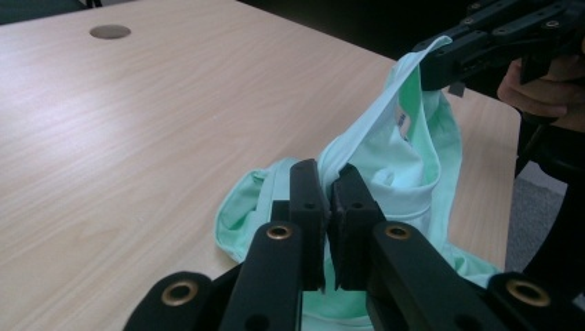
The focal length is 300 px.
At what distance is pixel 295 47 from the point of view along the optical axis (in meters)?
0.447

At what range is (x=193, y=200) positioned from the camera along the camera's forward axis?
0.228 meters

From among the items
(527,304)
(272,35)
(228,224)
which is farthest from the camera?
(272,35)

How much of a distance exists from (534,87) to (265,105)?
0.774 ft

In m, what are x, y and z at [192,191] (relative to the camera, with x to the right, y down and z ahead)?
(-0.079, 0.020, 0.234)

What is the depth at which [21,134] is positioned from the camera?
0.250 meters

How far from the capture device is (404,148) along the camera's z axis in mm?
147

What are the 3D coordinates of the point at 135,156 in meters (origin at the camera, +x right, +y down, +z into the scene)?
(-0.132, -0.008, 0.251)

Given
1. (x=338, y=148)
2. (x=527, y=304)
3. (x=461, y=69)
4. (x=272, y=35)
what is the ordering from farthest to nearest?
(x=272, y=35) → (x=461, y=69) → (x=338, y=148) → (x=527, y=304)

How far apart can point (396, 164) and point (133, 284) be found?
0.549 feet

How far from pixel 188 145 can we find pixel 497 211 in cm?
28.2

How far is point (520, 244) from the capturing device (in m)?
1.022

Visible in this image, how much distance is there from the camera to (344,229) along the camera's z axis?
7.5 centimetres

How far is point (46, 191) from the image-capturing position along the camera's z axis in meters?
0.215

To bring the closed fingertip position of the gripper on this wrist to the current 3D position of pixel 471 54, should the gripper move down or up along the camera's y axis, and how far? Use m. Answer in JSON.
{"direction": "up", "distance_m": 0.073}

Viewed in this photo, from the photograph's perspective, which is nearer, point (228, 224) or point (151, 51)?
point (228, 224)

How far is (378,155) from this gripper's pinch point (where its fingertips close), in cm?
4.4

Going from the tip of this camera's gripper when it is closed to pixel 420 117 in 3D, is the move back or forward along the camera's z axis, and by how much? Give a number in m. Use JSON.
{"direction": "forward", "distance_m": 0.054}

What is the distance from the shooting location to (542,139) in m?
0.344

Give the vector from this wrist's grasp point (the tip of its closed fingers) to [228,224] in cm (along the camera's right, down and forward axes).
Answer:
(-5.6, 3.4, 10.1)

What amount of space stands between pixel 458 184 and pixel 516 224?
1074 mm

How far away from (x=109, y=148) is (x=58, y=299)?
0.127 meters

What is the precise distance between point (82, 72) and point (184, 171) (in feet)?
0.638

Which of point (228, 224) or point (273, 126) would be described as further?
point (273, 126)

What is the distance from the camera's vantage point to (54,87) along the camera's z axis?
0.987 feet

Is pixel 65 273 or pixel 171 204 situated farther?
pixel 171 204

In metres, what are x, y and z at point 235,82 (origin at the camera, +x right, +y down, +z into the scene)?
(-0.068, -0.099, 0.355)
